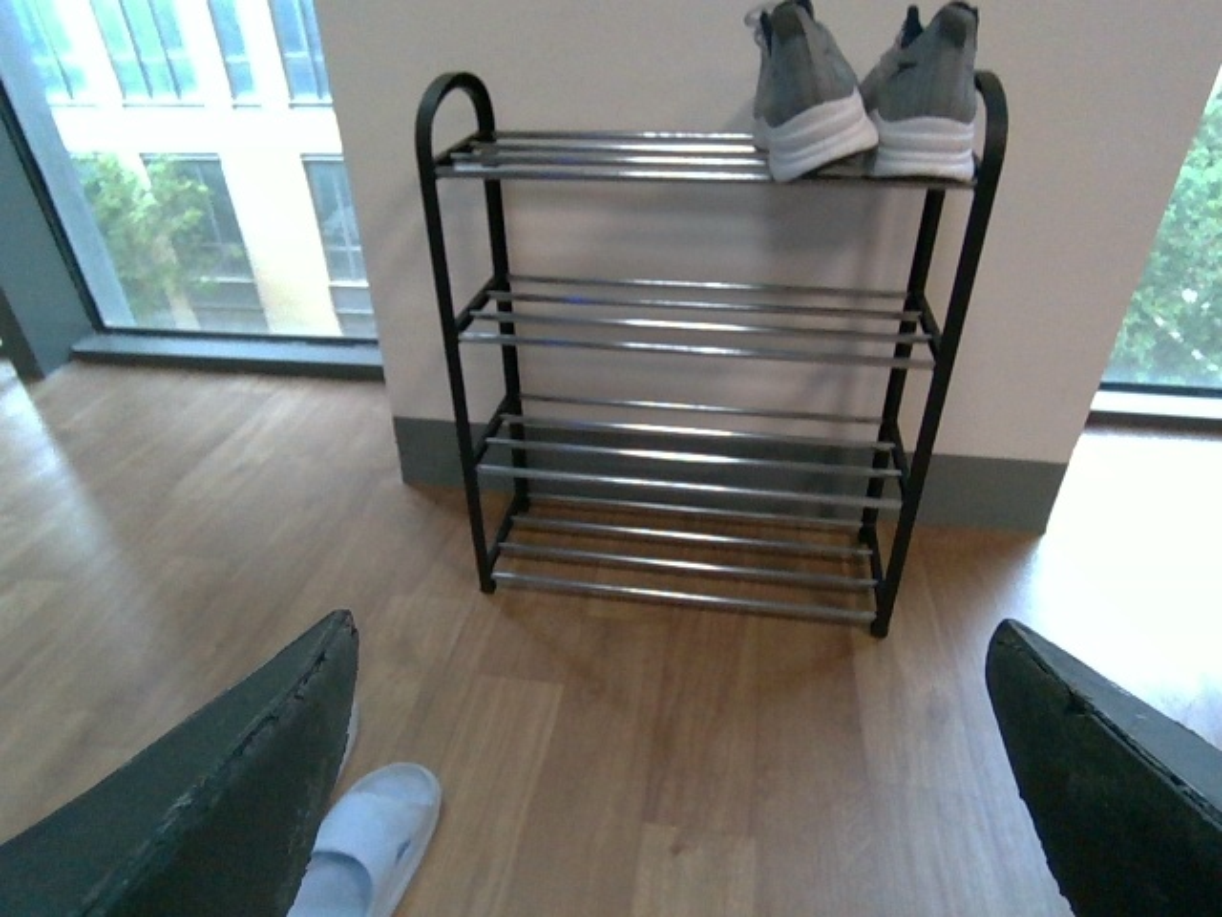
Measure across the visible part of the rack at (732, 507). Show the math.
True size ≈ 47.6 cm
Opposite edges: (445, 354), (955, 354)
Size in the image = 955 - 445 = 510 px
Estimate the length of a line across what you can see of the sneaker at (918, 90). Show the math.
True size ≈ 7.8 cm
Opposite edges: (861, 90), (974, 91)
Size in the image = √((974 - 861)² + (91 - 90)²) = 113 px
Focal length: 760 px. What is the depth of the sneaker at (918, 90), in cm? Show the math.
Distance = focal length · true size / size in the image = 760 · 7.8 / 113 = 52.5 cm
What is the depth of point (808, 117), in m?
0.534
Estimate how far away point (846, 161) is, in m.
0.560
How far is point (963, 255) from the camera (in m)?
0.593
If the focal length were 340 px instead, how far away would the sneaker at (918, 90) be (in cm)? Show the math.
Distance = focal length · true size / size in the image = 340 · 7.8 / 113 = 23.5 cm
